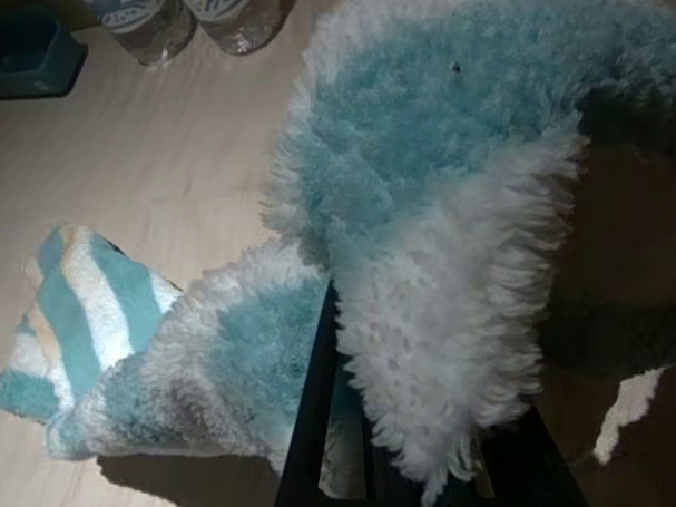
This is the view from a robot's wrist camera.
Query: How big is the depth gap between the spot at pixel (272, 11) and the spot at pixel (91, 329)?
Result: 3.4 inches
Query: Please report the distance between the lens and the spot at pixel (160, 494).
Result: 16.8 inches
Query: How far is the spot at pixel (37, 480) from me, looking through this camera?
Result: 18.5 inches
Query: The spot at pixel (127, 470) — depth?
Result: 17.5 inches
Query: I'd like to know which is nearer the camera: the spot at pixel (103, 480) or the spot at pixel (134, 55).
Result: the spot at pixel (103, 480)
